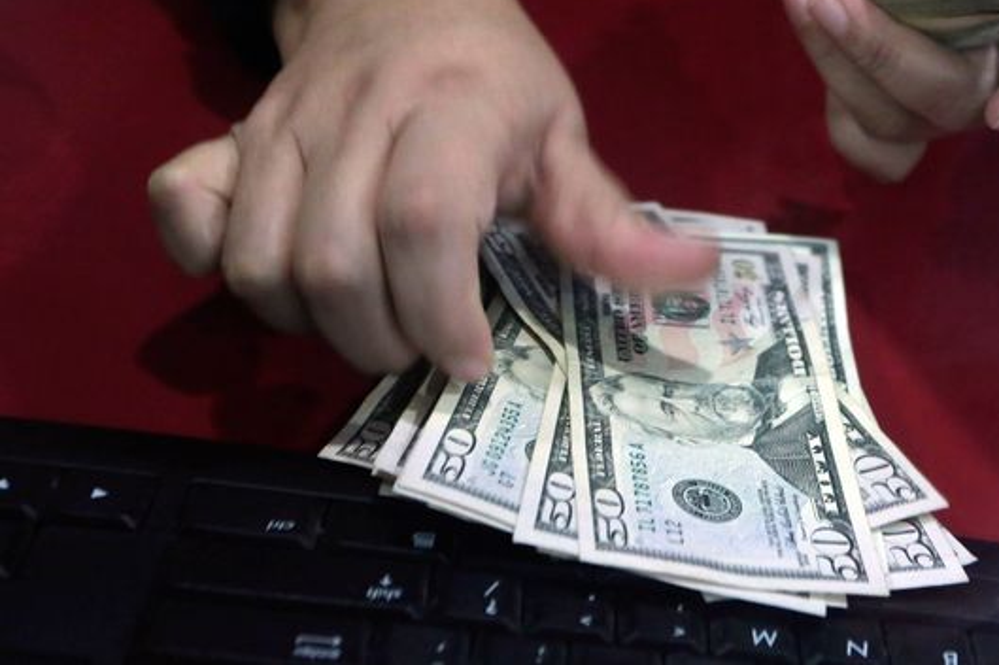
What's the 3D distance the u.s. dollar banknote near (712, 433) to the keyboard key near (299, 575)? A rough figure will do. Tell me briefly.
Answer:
About 11cm apart.
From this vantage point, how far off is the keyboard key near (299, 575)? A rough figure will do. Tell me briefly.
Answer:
Its depth is about 41cm.
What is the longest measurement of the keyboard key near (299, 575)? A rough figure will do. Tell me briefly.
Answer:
My estimate is 5cm.
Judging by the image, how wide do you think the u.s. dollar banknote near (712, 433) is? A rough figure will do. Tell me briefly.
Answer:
Somewhere near 7cm.
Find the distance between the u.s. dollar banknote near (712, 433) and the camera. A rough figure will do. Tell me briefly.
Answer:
It's roughly 48cm from the lens.
